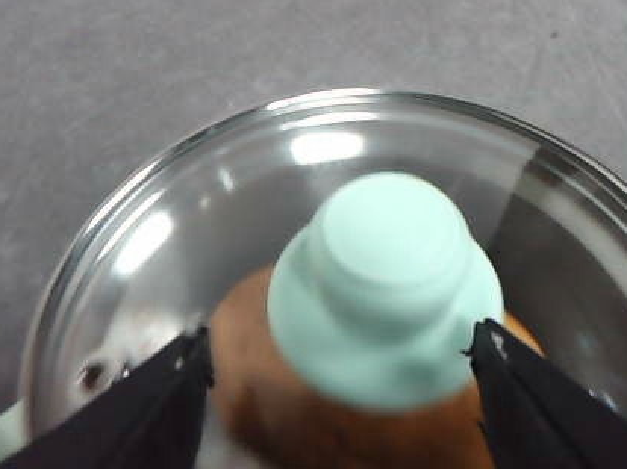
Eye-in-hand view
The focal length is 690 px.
Input: Width across the mint-green knob located at (377, 286), please. Use metres.
Output: approximately 0.045m
Input: What's the depth to the orange-brown potato located at (355, 442) (metres)?
Output: approximately 0.145m
Input: Along the viewing direction, how far away is the mint-green knob located at (377, 286) (metres)?
Output: approximately 0.123m
